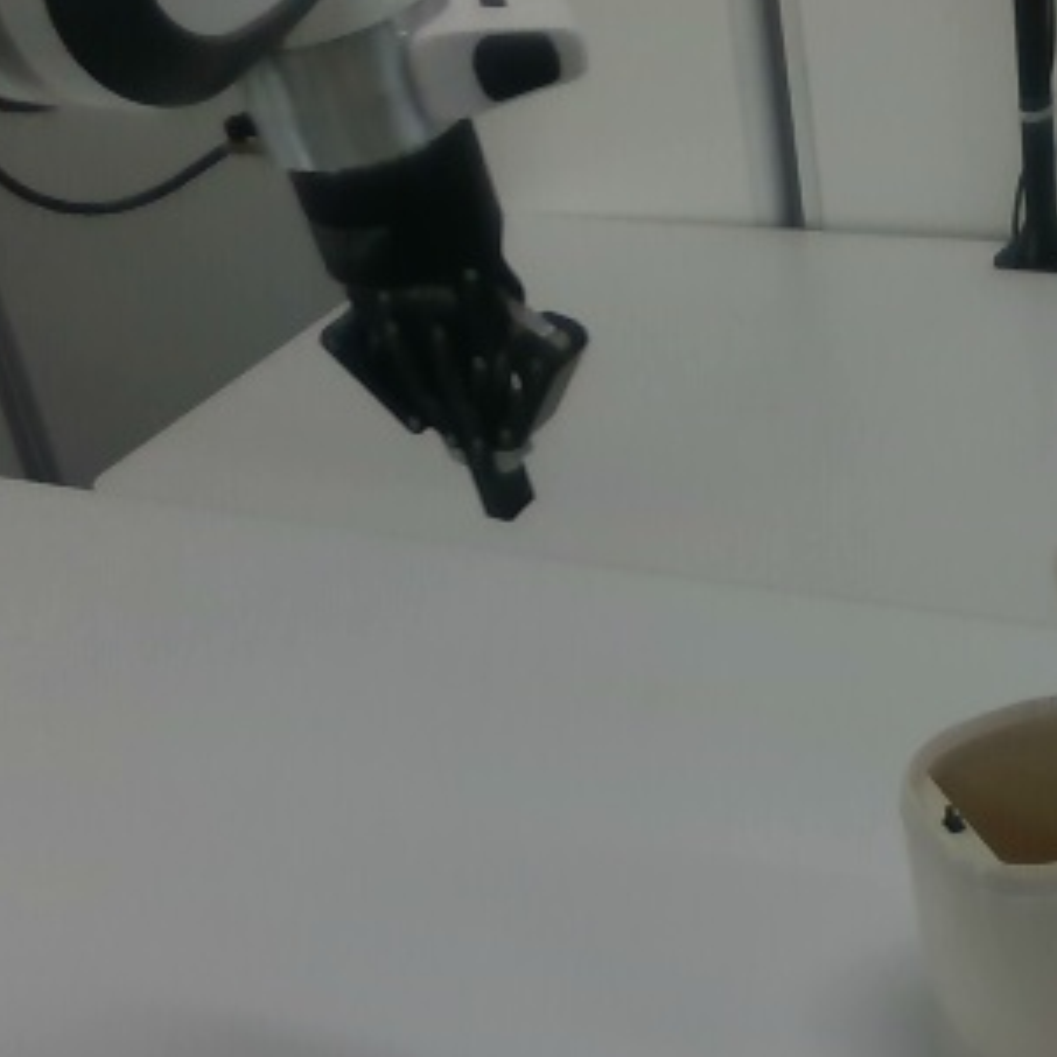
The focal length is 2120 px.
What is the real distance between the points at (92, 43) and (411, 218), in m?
0.160
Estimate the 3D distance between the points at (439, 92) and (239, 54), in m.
0.096
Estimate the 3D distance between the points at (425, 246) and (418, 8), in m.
0.090
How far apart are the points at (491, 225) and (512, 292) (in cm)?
2.9
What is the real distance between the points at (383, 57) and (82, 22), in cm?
12.8
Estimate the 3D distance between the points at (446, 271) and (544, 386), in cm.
6.1
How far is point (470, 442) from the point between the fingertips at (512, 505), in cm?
3.9
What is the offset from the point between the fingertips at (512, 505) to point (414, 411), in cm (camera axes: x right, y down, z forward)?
-3.9, -3.8, -2.8
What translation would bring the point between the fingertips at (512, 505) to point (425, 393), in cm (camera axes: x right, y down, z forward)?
-3.2, -4.3, -4.7
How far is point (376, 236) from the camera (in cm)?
81.8
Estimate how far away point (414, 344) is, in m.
0.877
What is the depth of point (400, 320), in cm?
87.1
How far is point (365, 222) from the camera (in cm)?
81.4
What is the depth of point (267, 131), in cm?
79.9
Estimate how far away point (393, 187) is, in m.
0.806
